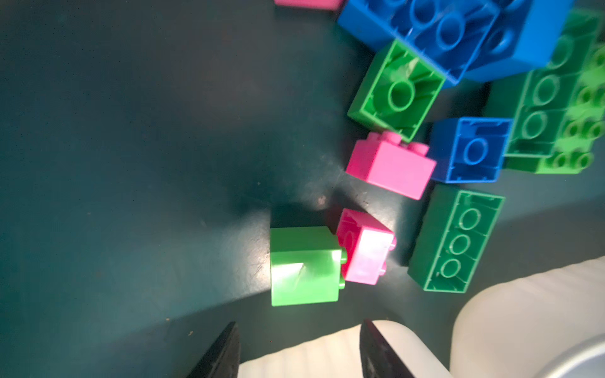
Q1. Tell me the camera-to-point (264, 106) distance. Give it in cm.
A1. Point (264, 106) sits about 11.6 centimetres away.

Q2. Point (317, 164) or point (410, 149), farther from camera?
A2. Probably point (317, 164).

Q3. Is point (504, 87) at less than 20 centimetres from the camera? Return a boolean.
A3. true

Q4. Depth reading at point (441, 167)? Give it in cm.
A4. It's about 11.9 centimetres away.

